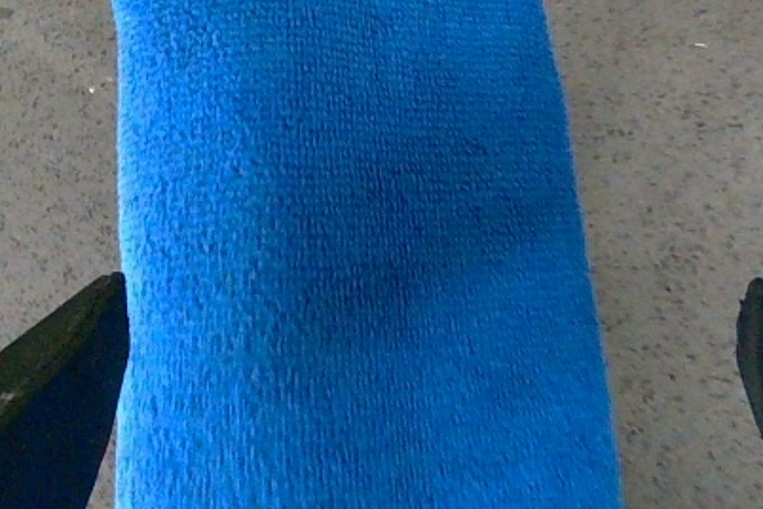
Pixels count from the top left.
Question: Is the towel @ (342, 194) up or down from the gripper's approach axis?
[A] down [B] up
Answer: A

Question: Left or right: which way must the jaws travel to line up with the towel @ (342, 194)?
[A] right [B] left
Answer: B

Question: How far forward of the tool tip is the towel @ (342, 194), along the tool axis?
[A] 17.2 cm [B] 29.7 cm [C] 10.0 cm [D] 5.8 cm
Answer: D

